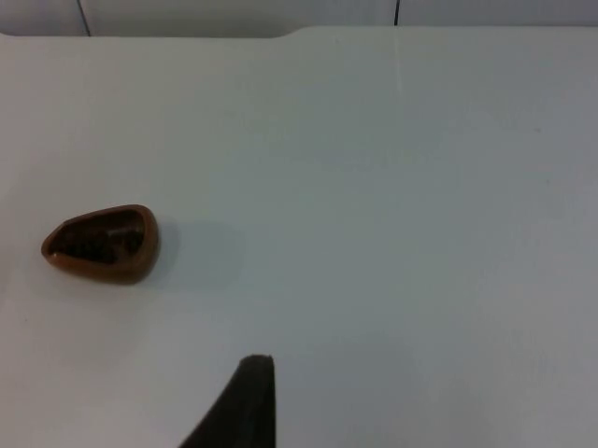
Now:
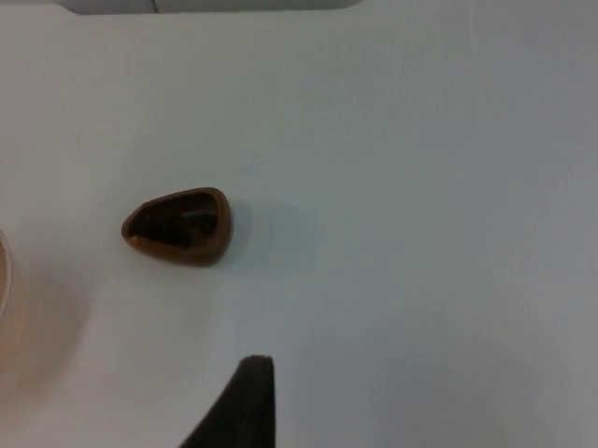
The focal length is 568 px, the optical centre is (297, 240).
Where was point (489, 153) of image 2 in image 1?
[409, 174]
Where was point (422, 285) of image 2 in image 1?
[348, 298]
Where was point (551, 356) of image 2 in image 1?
[469, 362]
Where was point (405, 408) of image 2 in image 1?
[331, 418]
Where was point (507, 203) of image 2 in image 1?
[427, 220]
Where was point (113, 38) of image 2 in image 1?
[39, 60]
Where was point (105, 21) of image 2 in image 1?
[30, 43]
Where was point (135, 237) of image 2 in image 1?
[55, 254]
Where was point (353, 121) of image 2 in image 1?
[282, 144]
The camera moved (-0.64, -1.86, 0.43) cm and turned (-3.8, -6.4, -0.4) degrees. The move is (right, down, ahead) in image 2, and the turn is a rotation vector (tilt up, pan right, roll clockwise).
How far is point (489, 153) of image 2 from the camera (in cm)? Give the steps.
In image 1: (409, 174)
Lens distortion: small
Without the rotation = (409, 174) rotated by (3.8, 6.4, 0.4) degrees = (479, 134)
Shift in y = 134 - 153 = -19 px
Pixels from centre = 134 - 240 = -106 px
Depth = (focal length * move down - pixels from centre * move ahead) / shift = (568 * (-1.86) - (-106) * 0.43) / (-19) = (-1056.48 - (-45.58)) / (-19) = -1010.9 / (-19) = 53.2 cm
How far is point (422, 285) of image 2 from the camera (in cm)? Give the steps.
In image 1: (348, 298)
Lens distortion: small
Without the rotation = (348, 298) rotated by (3.8, 6.4, 0.4) degrees = (412, 261)
Shift in y = 261 - 285 = -24 px
Pixels from centre = 261 - 240 = 21 px
Depth = (focal length * move down - pixels from centre * move ahead) / shift = (568 * (-1.86) - 21 * 0.43) / (-24) = (-1056.48 - 9.03) / (-24) = -1065.51 / (-24) = 44.4 cm
